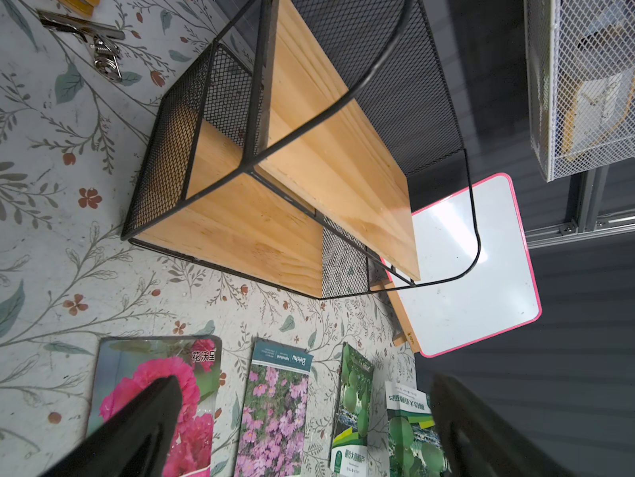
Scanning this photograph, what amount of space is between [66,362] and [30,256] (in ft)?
0.24

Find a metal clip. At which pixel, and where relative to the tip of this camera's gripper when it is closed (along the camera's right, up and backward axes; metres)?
(102,54), offset (-0.192, 0.209, -0.138)

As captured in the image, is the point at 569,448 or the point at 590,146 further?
the point at 569,448

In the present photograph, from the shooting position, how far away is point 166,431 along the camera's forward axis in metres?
0.09

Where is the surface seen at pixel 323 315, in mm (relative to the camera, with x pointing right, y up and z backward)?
(8, -121, -451)

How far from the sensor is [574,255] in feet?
2.45

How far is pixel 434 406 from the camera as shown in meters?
0.10

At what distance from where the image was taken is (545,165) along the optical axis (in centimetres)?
47.4

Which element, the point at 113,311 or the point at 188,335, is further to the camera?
the point at 188,335

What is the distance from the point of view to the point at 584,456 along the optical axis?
23.32 inches

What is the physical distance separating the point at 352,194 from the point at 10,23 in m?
0.29

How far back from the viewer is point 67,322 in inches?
7.17

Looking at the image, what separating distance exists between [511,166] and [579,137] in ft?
0.74

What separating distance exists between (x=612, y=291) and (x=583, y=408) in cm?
26.5

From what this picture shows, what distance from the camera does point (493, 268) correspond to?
596 millimetres

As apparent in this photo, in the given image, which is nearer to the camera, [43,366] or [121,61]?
[43,366]

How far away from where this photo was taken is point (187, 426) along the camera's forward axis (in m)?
0.23

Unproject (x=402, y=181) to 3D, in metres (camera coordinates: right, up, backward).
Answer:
(0.118, 0.075, -0.385)
